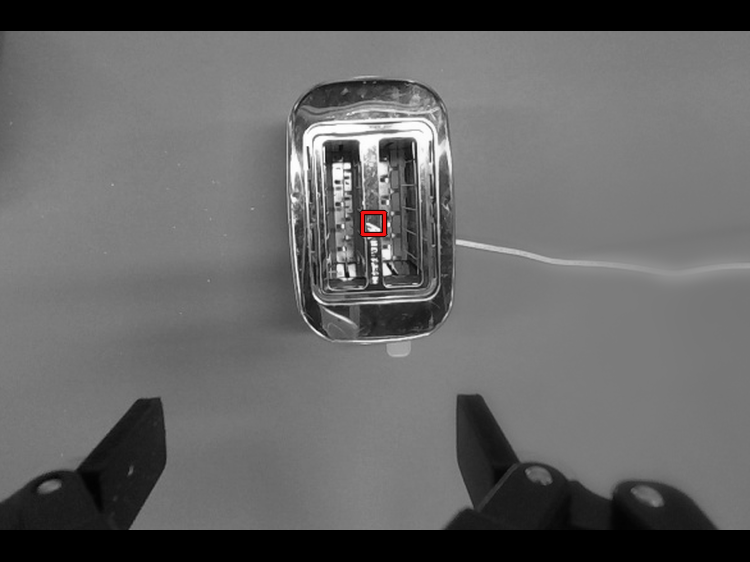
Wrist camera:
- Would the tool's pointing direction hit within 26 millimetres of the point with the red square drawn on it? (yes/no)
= No
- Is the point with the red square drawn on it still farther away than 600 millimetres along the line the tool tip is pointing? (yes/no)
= No
